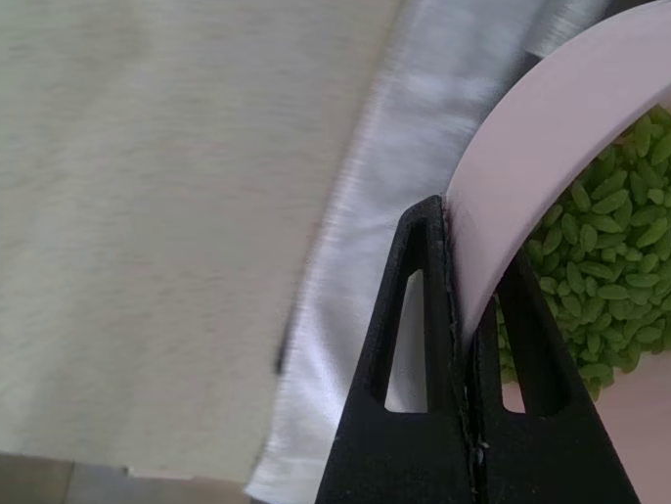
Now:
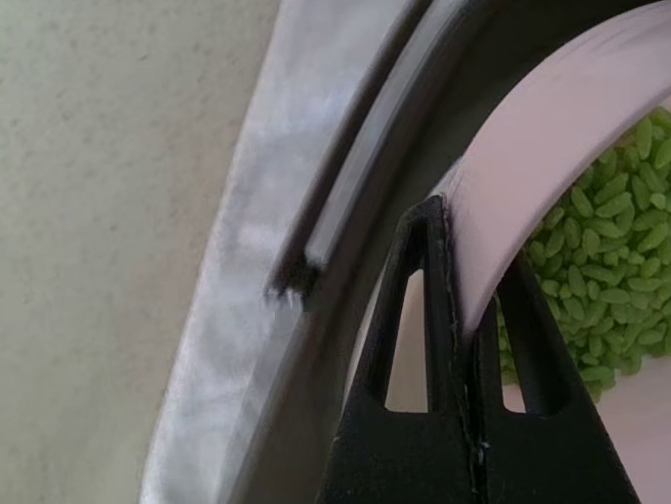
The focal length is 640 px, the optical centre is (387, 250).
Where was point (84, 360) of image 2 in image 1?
[248, 186]
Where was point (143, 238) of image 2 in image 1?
[306, 74]
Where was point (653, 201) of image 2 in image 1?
moved
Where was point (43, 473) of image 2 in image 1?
[208, 285]
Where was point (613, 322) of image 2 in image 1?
moved
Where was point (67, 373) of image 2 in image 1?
[232, 197]
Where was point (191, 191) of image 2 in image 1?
[353, 31]
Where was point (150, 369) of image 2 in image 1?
[305, 196]
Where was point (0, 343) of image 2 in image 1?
[174, 169]
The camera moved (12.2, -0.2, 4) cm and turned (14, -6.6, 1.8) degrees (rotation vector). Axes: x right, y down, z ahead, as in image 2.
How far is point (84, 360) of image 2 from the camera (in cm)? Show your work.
Same point in image 1: (248, 186)
Lens distortion: small
Corrected for the turn = (248, 186) rotated by (-14, 6.6, -1.8) degrees = (324, 346)
Shift in x = 324 - 84 = 240 px
Pixels from centre = 324 - 387 = -63 px
Depth = (focal length × move right - pixels from centre × move ahead) / shift = (640 × 12.2 - (-63) × 4) / 240 = (7808 - (-252)) / 240 = 8060 / 240 = 33.6 cm
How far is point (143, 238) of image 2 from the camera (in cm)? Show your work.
Same point in image 1: (306, 74)
Lens distortion: small
Corrected for the turn = (306, 74) rotated by (-14, 6.6, -1.8) degrees = (379, 237)
Shift in x = 379 - 143 = 236 px
Pixels from centre = 379 - 387 = -8 px
Depth = (focal length × move right - pixels from centre × move ahead) / shift = (640 × 12.2 - (-8) × 4) / 236 = (7808 - (-32)) / 236 = 7840 / 236 = 33.2 cm
